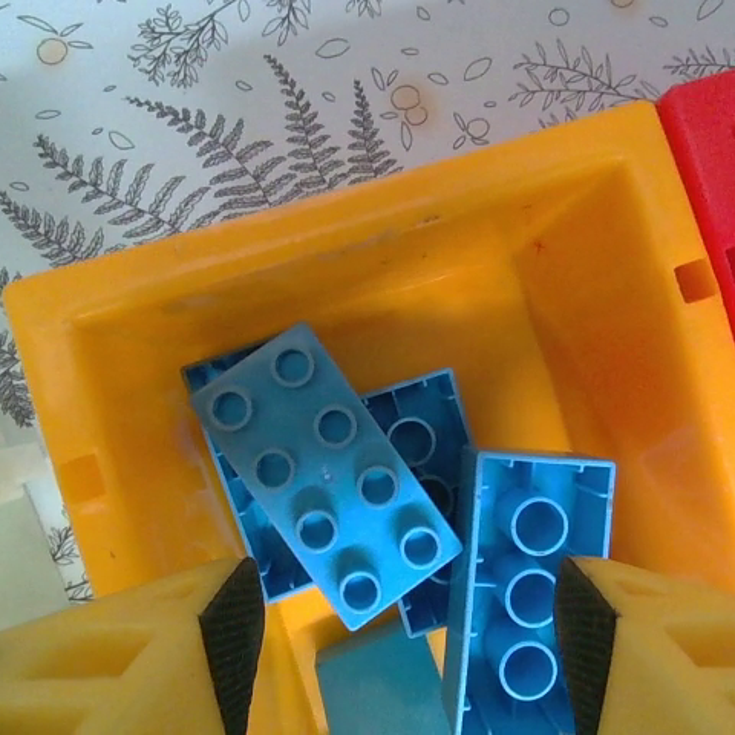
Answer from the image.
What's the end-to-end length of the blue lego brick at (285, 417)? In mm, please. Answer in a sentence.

I'd put the blue lego brick at (285, 417) at 63 mm.

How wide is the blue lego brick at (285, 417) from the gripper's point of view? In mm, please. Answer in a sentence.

My estimate is 31 mm.

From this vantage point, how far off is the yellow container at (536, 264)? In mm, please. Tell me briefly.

Somewhere near 163 mm.

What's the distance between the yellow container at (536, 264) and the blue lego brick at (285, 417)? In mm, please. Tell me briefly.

Just about 80 mm.

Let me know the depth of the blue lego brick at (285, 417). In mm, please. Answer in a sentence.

The depth is 132 mm.

